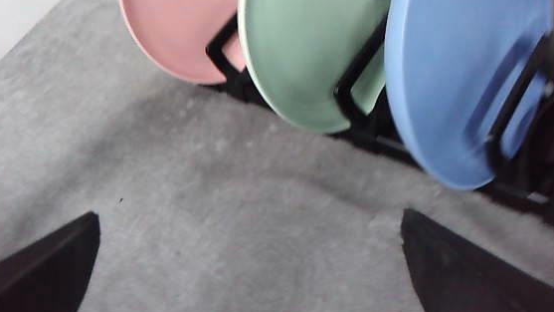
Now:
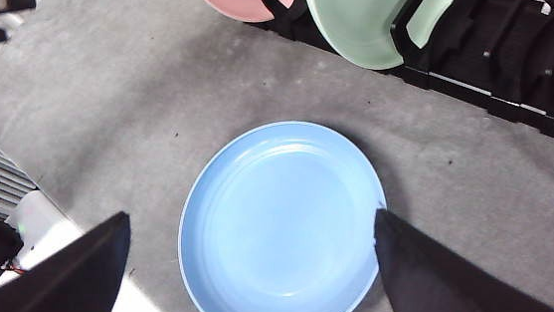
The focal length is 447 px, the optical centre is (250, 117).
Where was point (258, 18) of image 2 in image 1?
[209, 80]
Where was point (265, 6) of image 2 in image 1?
[216, 69]
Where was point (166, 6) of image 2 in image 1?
[124, 67]
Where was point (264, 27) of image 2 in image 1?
[217, 89]
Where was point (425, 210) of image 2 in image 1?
[376, 287]
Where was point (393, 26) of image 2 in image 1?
[336, 89]
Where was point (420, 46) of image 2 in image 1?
[367, 111]
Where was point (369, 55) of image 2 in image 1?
[316, 119]
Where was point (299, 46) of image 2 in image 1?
[252, 109]
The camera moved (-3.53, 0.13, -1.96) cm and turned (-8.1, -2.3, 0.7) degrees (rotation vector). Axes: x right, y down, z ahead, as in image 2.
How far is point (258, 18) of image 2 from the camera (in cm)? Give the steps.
In image 1: (209, 80)
Lens distortion: small
With the camera's turn undone = (209, 80) rotated by (8.1, 2.3, -0.7) degrees = (226, 16)
Parallax in x = 226 - 258 = -32 px
Pixels from centre = 226 - 250 = -24 px
Depth = (focal length · move right - pixels from centre · move ahead) / parallax = (447 · (-3.53) - (-24) · (-1.96)) / (-32) = (-1577.91 - 47.04) / (-32) = -1624.95 / (-32) = 50.8 cm
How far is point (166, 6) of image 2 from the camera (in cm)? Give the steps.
In image 1: (124, 67)
Lens distortion: small
With the camera's turn undone = (124, 67) rotated by (8.1, 2.3, -0.7) degrees = (139, 4)
Parallax in x = 139 - 166 = -27 px
Pixels from centre = 139 - 250 = -111 px
Depth = (focal length · move right - pixels from centre · move ahead) / parallax = (447 · (-3.53) - (-111) · (-1.96)) / (-27) = (-1577.91 - 217.56) / (-27) = -1795.47 / (-27) = 66.5 cm
